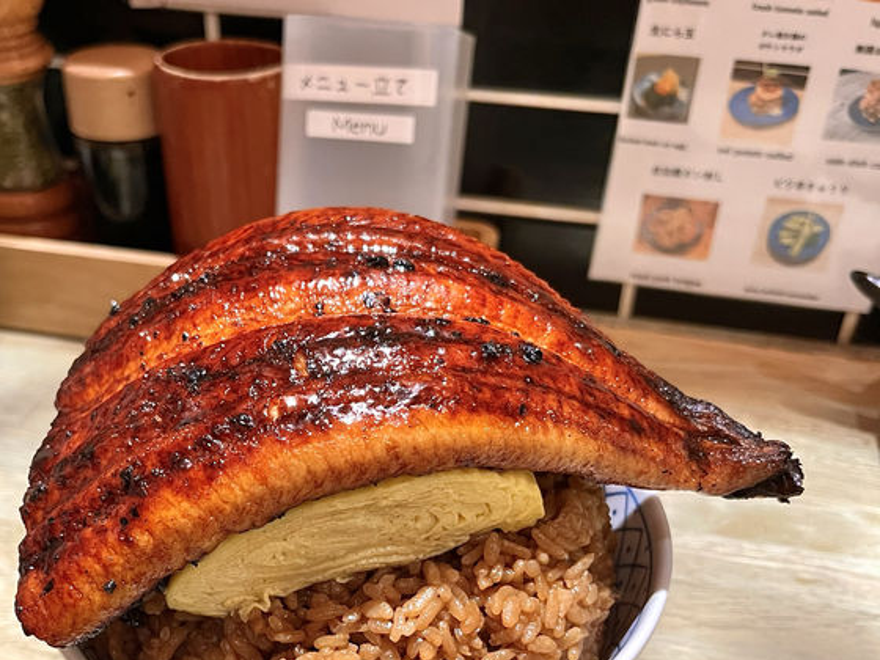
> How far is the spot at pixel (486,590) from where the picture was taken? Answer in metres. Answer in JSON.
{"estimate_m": 0.407}
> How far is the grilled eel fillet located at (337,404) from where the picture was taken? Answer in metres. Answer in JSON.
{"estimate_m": 0.382}
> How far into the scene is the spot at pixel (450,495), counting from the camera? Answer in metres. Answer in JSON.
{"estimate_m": 0.395}
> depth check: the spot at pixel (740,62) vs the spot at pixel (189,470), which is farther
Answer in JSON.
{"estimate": "spot at pixel (740,62)"}
